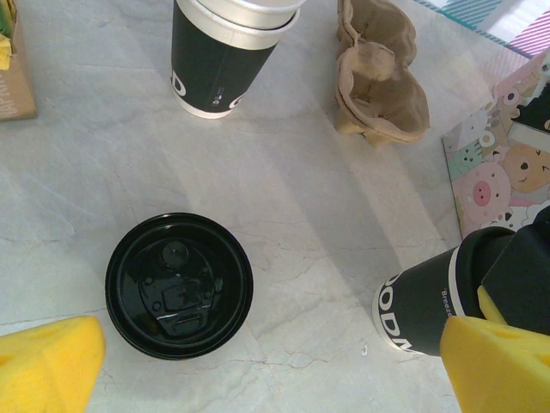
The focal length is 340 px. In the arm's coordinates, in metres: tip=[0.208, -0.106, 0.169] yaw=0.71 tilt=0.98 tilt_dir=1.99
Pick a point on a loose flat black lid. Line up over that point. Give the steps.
Loose flat black lid: pixel (179, 286)
Where the gripper would land: (187, 355)
Gap right in the image ~ -0.007 m
Gap up in the image ~ 0.043 m
Image right, in the arm's axes = (cos(yaw), sin(yaw)) = (cos(0.71), sin(0.71)) = (0.758, 0.652)
Image up, in the arm's axes = (-sin(yaw), cos(yaw)) = (-0.652, 0.758)
Move = gap right * image right + gap up * image up = -0.007 * (0.758, 0.652) + 0.043 * (-0.652, 0.758) = (-0.033, 0.028) m
Target = tip + move = (0.208, -0.106) + (-0.033, 0.028) = (0.175, -0.078) m
Distance to move = sqrt((-0.033)**2 + 0.028**2) = 0.043 m
Already lined up (within 0.02 m)? 0.043 >= 0.02, so no
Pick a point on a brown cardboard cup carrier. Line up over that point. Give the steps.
Brown cardboard cup carrier: pixel (378, 83)
Where the gripper would land: (187, 355)
Gap right in the image ~ 0.178 m
Gap up in the image ~ 0.278 m
Image right, in the arm's axes = (cos(yaw), sin(yaw)) = (cos(0.71), sin(0.71)) = (0.758, 0.652)
Image up, in the arm's axes = (-sin(yaw), cos(yaw)) = (-0.652, 0.758)
Move = gap right * image right + gap up * image up = 0.178 * (0.758, 0.652) + 0.278 * (-0.652, 0.758) = (-0.046, 0.327) m
Target = tip + move = (0.208, -0.106) + (-0.046, 0.327) = (0.162, 0.221) m
Distance to move = sqrt((-0.046)**2 + 0.327**2) = 0.330 m
Already lined up (within 0.02 m)? 0.330 >= 0.02, so no
